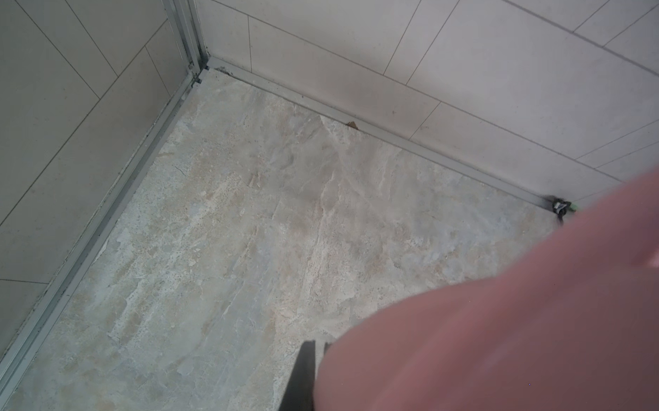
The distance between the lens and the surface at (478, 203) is 425 mm.
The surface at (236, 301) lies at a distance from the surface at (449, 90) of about 402 mm.
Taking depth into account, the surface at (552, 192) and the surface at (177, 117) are 668 mm apart.
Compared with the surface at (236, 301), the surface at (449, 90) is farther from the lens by 82 mm.
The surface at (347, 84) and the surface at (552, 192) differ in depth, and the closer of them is the surface at (347, 84).
